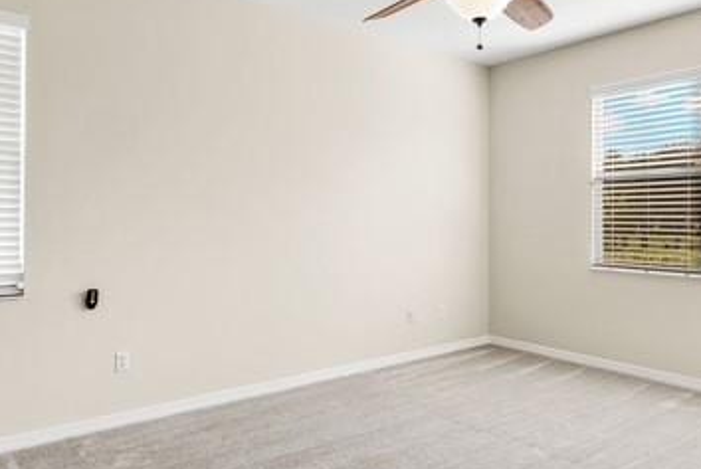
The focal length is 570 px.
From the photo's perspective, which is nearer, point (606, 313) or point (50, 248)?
point (50, 248)

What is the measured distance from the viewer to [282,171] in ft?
13.5

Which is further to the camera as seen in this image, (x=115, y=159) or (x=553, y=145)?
(x=553, y=145)

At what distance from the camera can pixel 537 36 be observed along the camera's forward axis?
4388 millimetres

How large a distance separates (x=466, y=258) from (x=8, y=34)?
3773 millimetres

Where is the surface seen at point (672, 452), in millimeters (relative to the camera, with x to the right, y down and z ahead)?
(1679, 1133, 2833)

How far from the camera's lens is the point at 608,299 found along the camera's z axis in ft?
14.4

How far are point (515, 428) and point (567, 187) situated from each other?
2283 mm

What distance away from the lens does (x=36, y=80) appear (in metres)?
3.21

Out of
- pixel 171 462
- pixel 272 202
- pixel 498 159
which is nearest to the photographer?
pixel 171 462

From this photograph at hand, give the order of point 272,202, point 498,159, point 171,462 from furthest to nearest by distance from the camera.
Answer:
point 498,159, point 272,202, point 171,462

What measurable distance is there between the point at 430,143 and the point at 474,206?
0.79m

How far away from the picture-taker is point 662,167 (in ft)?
13.4

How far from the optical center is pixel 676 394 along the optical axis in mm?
3727

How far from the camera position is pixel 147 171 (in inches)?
140

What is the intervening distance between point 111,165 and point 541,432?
2.91 m

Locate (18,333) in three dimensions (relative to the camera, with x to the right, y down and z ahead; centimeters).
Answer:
(-175, 53, 319)

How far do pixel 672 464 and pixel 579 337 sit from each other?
1950mm

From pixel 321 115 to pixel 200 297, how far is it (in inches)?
62.2

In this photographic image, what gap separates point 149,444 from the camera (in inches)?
125

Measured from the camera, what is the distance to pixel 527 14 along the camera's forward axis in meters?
2.71

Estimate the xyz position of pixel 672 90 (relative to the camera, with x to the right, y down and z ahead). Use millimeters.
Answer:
(2367, -1059, 4006)

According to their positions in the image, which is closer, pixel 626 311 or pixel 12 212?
pixel 12 212
